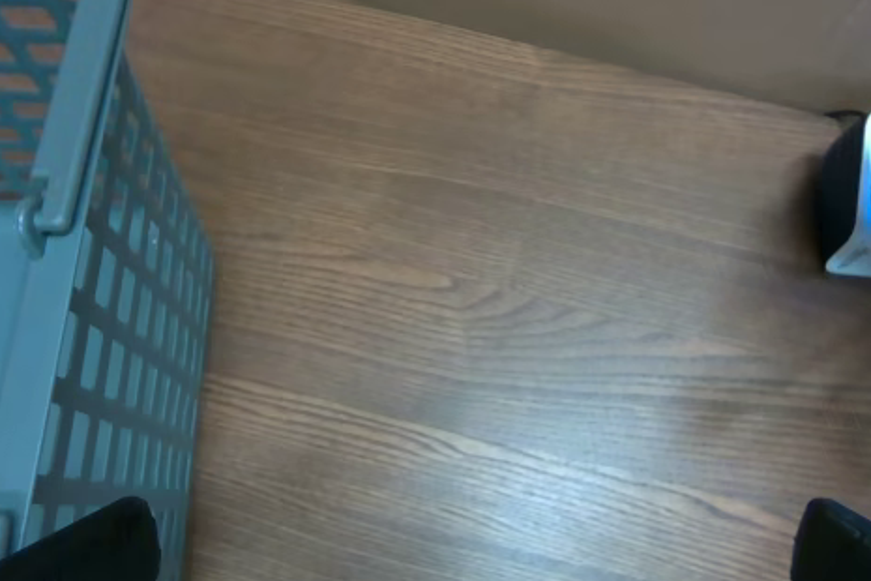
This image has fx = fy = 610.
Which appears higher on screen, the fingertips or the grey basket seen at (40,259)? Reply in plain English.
In the camera image, the grey basket seen at (40,259) appears higher than the fingertips.
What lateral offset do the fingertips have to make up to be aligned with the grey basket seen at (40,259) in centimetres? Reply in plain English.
Should be 14.7 centimetres to the left.
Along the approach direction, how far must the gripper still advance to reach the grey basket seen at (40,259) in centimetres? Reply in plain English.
12.5 centimetres.
